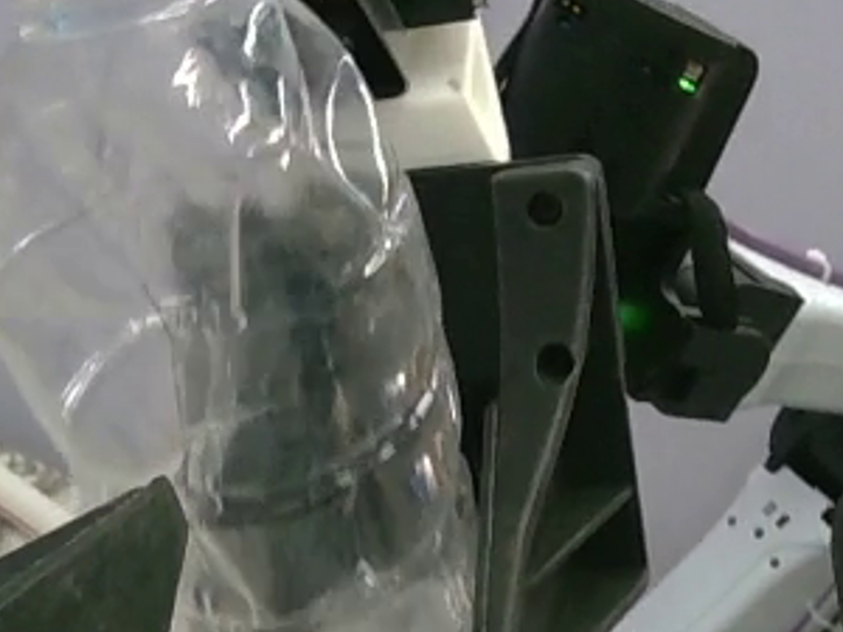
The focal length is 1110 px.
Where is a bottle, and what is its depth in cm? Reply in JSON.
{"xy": [198, 251], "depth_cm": 14.2}
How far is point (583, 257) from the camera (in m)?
0.23
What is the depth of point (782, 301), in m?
0.41
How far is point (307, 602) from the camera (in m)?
0.17
